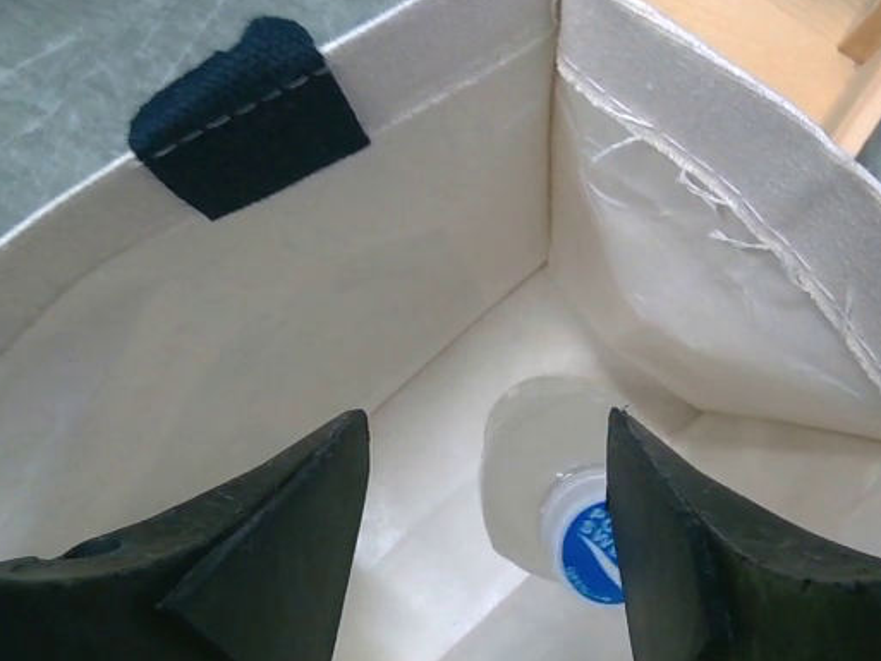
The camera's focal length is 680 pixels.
For the fingertips to be even with the canvas bag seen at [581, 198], the arm must advance 0.076 metres.
Measured left/right from the fingertips, the canvas bag sits 0.026 metres to the right.
